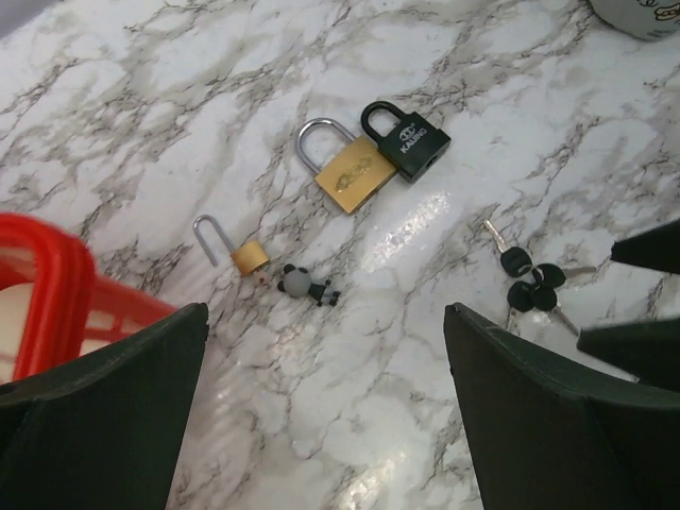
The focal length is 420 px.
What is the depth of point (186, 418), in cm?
13.0
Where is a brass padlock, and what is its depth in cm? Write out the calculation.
Position in the image: (357, 172)
Edge pixels: (316, 181), (362, 137)
Size in pixels = sqrt((362 - 316)^2 + (181 - 137)^2) = 64 px
Physical size ≈ 6.4 cm
Distance = focal length * physical size / size in pixels = 420 * 6.4 / 64 = 42.0 cm
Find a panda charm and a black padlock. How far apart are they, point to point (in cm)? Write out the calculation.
Panda charm: at (295, 284), depth ≈ 38.5 cm
Black padlock: at (414, 143), depth ≈ 39.7 cm
Gap in the image plane ≈ 17.4 cm
Depth gap = 39.7 - 38.5 = 1.2 cm
Total distance = sqrt(gap in the image plane^2 + depth gap^2) = sqrt(17.4^2 + 1.2^2) = 17.4 cm
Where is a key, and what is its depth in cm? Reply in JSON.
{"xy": [515, 260], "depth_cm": 39.7}
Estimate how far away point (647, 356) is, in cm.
18.9
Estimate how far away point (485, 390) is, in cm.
10.8
